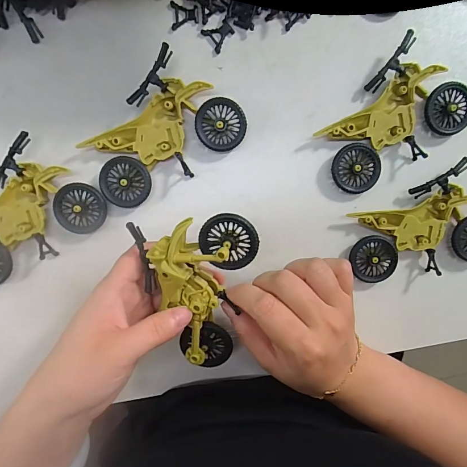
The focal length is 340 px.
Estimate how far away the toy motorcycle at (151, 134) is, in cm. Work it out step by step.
Edges: (210, 84), (108, 201)
Physical span ≈ 11.4 cm
Span in pixels = √((210 - 108)² + (201 - 84)²) = 155 px
Distance from the camera = focal length × physical span / span in pixels = 340 × 11.4 / 155 = 25.0 cm
